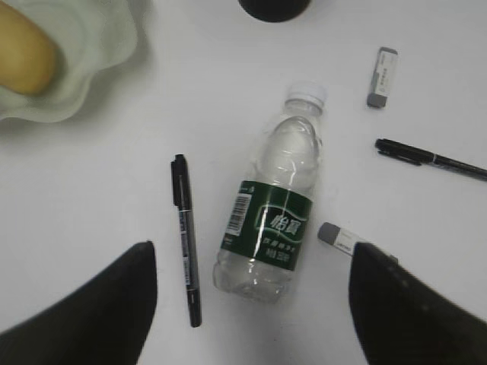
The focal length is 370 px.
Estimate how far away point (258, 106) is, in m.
0.341
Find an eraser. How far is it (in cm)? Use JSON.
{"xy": [342, 238], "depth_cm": 30.6}
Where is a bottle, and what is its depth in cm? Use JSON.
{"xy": [278, 206], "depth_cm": 26.3}
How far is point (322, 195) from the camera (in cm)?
32.3
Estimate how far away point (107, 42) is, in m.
0.325
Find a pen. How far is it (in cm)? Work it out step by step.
Position in the image: (184, 236)
Edges: (178, 154), (194, 327)
Span in pixels = √((194 − 178)² + (327 − 154)²) = 174 px
Actual span ≈ 13.9 cm
Depth = focal length × actual span ÷ span in pixels = 370 × 13.9 ÷ 174 = 29.6 cm
